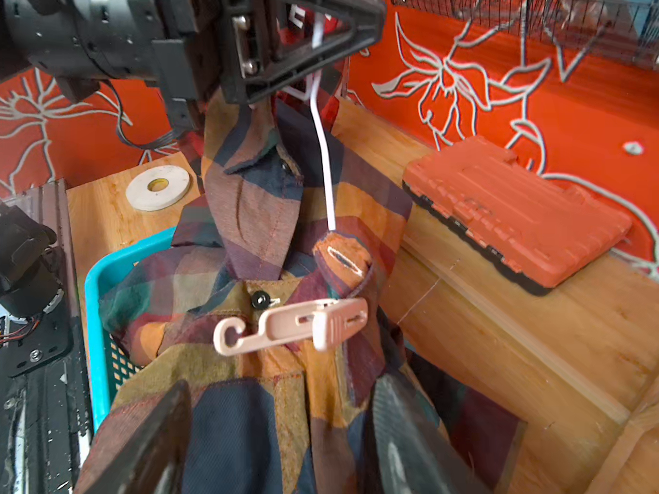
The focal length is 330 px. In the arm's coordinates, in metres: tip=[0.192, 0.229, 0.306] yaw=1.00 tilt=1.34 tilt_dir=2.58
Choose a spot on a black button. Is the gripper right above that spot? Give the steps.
Black button: at (258, 300)
Spot straight below the gripper: (290, 474)
Error right in the image: about -0.021 m
Error up in the image: about 0.091 m
Image right, in the arm's axes = (cos(yaw), sin(yaw)) = (cos(1.00), sin(1.00)) = (0.540, 0.841)
Image up, in the arm's axes = (-sin(yaw), cos(yaw)) = (-0.841, 0.540)
Move = error right * image right + error up * image up = -0.021 * (0.540, 0.841) + 0.091 * (-0.841, 0.540) = (-0.088, 0.031) m
Goal = tip + move = (0.192, 0.229) + (-0.088, 0.031) = (0.104, 0.260) m
Distance to move = sqrt((-0.088)^2 + 0.031^2) = 0.093 m
Lined up (within 0.02 m)? 0.093 >= 0.02, so no
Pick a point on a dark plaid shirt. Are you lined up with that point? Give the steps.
Dark plaid shirt: at (248, 429)
Spot straight below the gripper: (290, 474)
Error right in the image: about -0.019 m
Error up in the image: about 0.014 m
Image right, in the arm's axes = (cos(yaw), sin(yaw)) = (cos(1.00), sin(1.00)) = (0.540, 0.841)
Image up, in the arm's axes = (-sin(yaw), cos(yaw)) = (-0.841, 0.540)
Move = error right * image right + error up * image up = -0.019 * (0.540, 0.841) + 0.014 * (-0.841, 0.540) = (-0.022, -0.008) m
Goal = tip + move = (0.192, 0.229) + (-0.022, -0.008) = (0.170, 0.221) m
Distance to move = sqrt((-0.022)^2 + (-0.008)^2) = 0.023 m
Lined up (within 0.02 m)? 0.023 >= 0.02, so no
